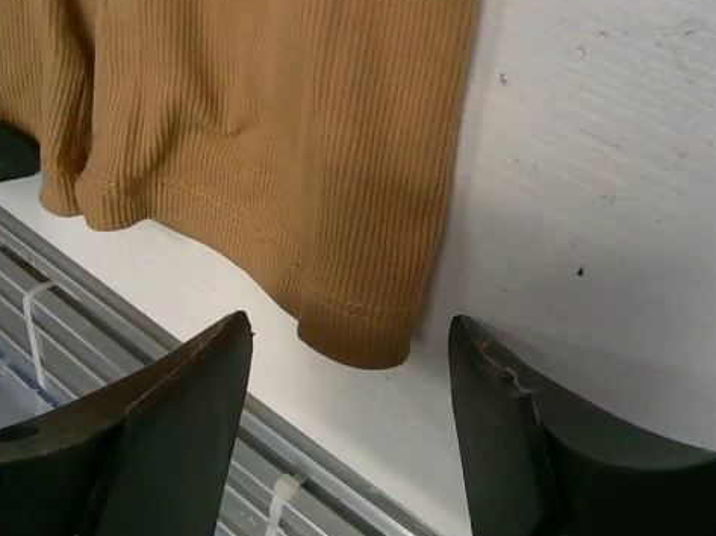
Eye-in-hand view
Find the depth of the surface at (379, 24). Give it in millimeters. 124 millimeters
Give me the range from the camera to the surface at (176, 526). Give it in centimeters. 9.6 centimeters
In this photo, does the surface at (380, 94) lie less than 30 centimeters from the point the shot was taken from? yes
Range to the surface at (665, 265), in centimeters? 11.5 centimeters
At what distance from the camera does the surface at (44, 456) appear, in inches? 2.4 inches
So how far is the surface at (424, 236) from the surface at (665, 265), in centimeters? 5.3 centimeters
